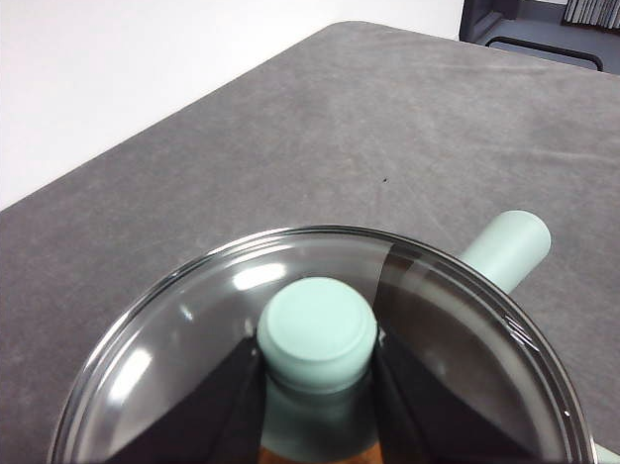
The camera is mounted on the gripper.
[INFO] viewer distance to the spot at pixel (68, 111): 18.0 inches
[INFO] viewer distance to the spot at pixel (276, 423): 4.5 inches
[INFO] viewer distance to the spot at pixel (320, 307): 4.5 inches
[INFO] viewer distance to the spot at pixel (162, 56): 20.5 inches
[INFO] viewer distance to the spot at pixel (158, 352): 6.8 inches
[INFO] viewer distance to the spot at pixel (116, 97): 19.4 inches
